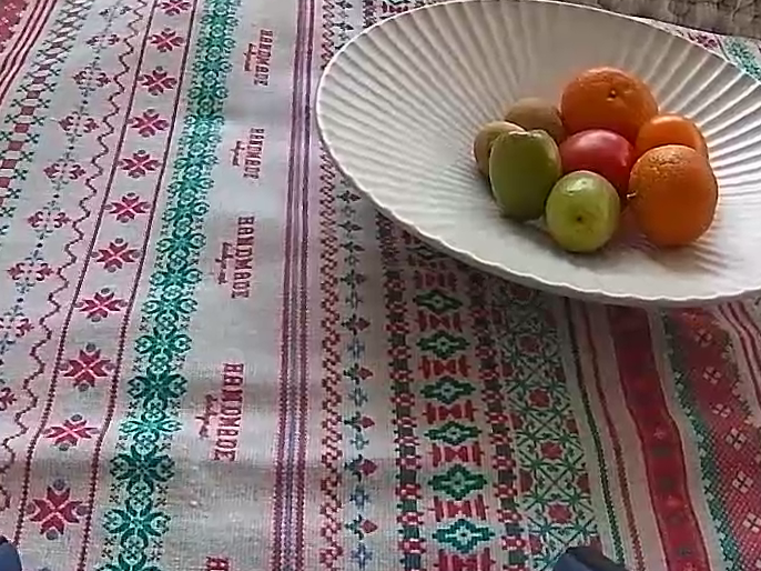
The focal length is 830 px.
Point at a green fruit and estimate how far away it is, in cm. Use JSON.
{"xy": [525, 160], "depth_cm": 28.7}
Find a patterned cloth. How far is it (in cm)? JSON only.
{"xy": [291, 461], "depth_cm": 24.2}
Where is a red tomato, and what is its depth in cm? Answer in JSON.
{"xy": [592, 150], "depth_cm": 28.8}
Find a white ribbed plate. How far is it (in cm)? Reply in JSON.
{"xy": [408, 96], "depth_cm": 33.5}
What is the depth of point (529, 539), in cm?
22.4
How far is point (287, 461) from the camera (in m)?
0.24
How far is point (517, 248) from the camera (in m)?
0.27
